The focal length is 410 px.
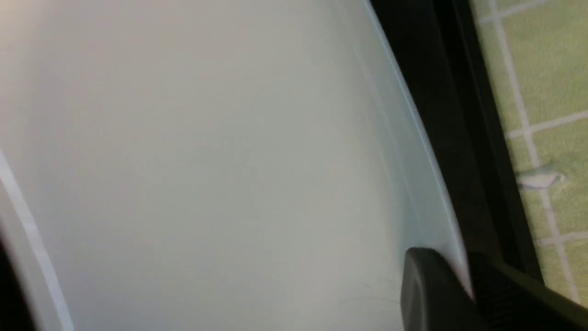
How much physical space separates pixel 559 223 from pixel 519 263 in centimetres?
2.2

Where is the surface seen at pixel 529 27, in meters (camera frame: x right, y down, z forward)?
(0.087, -0.053, 0.154)

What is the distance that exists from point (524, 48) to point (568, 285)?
0.095 metres

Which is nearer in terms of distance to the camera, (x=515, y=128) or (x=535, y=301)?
(x=535, y=301)

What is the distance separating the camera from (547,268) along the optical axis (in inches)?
6.58

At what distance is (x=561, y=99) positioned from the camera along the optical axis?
0.156 meters

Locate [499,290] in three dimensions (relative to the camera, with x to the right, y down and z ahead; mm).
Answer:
(40, 23, 81)

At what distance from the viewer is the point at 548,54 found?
154 millimetres

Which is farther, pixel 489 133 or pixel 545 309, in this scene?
pixel 489 133

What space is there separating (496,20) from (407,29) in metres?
0.032

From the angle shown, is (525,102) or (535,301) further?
(525,102)

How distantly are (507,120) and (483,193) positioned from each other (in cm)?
3.0

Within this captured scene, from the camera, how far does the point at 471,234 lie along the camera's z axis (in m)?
0.169

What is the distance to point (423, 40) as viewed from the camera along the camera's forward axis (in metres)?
0.162

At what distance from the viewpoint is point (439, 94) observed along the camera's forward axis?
0.164 meters

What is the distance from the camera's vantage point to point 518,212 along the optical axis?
0.536 ft

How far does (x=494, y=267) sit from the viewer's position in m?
0.086

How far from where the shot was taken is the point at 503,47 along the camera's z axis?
158 millimetres

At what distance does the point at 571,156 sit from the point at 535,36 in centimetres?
4.8

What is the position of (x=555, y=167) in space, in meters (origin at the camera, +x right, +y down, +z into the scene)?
(0.100, -0.001, 0.161)

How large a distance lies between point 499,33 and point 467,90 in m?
0.023
